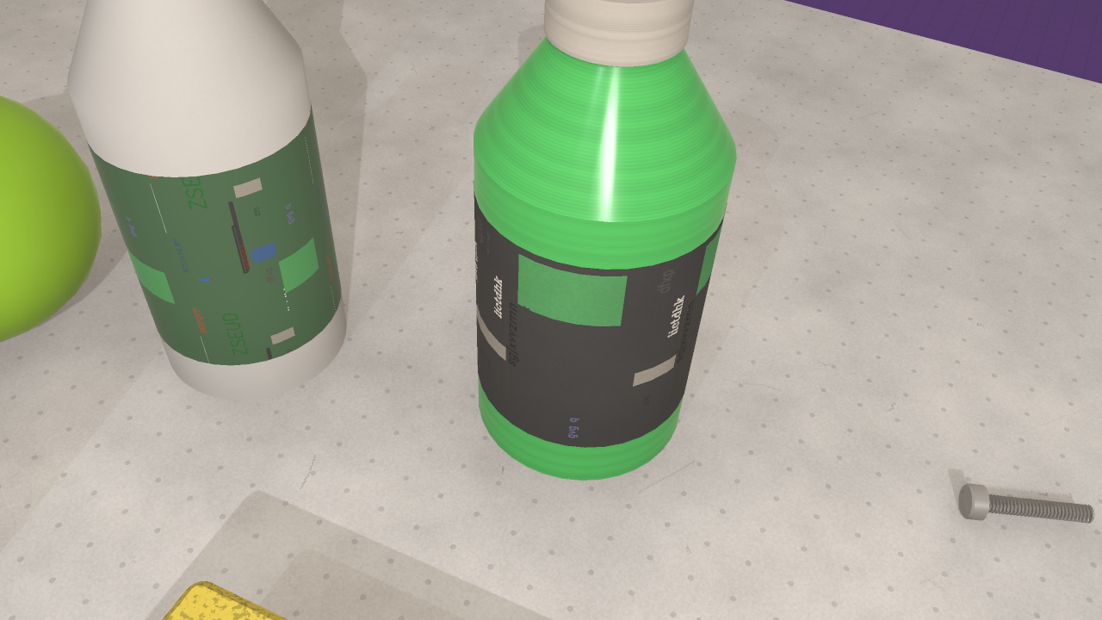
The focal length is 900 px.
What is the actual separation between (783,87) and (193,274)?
278mm

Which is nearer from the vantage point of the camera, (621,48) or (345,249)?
(621,48)

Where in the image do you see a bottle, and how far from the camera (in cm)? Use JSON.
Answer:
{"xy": [596, 237], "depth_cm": 18.7}

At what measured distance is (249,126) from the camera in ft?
0.676

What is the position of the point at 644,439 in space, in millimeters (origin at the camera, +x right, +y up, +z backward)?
(25, -35, -242)

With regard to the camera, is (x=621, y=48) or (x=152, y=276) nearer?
(x=621, y=48)

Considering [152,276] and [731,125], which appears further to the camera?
[731,125]

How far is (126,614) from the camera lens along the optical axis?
214 mm

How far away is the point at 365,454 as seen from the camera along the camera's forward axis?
0.821ft

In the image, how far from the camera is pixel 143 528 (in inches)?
9.08

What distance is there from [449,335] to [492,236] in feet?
0.285

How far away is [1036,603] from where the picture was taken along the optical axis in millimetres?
226

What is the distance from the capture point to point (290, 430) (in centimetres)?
25.5

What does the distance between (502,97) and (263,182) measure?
64mm

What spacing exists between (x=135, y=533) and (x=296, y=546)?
0.041m

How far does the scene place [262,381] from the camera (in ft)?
0.848

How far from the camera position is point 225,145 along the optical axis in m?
0.205

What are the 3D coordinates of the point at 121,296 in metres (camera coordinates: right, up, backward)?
(-0.139, 0.004, -0.291)
